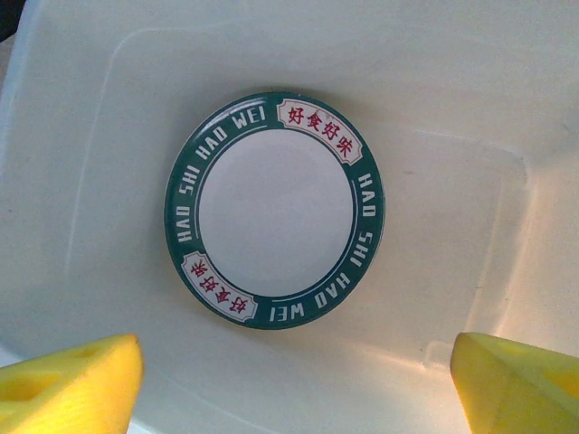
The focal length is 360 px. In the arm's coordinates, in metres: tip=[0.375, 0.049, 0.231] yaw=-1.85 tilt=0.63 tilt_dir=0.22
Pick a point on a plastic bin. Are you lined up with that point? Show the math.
Plastic bin: at (487, 268)
Spot straight below the gripper: (379, 282)
Gap right in the image ~ 0.081 m
Gap up in the image ~ 0.012 m
Image right, in the arm's axes = (cos(yaw), sin(yaw)) = (cos(-1.85), sin(-1.85)) = (-0.276, -0.961)
Image up, in the arm's axes = (-sin(yaw), cos(yaw)) = (0.961, -0.276)
Move = gap right * image right + gap up * image up = 0.081 * (-0.276, -0.961) + 0.012 * (0.961, -0.276) = (-0.011, -0.081) m
New position = tip + move = (0.375, 0.049) + (-0.011, -0.081) = (0.364, -0.032) m
Distance to move = sqrt((-0.011)**2 + (-0.081)**2) = 0.082 m
Lined up (within 0.02 m)? 0.082 >= 0.02, so no
